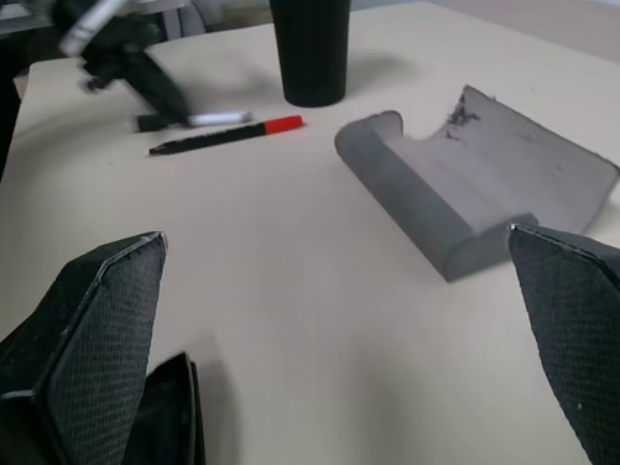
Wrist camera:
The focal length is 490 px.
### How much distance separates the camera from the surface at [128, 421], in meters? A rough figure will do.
Around 0.07 meters

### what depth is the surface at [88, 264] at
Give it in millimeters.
Around 76 millimeters

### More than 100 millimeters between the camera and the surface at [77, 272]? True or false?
False

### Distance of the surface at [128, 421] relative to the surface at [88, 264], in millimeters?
Around 25 millimeters

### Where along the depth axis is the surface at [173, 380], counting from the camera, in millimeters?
Around 204 millimeters

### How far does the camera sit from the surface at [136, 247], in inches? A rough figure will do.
Around 3 inches

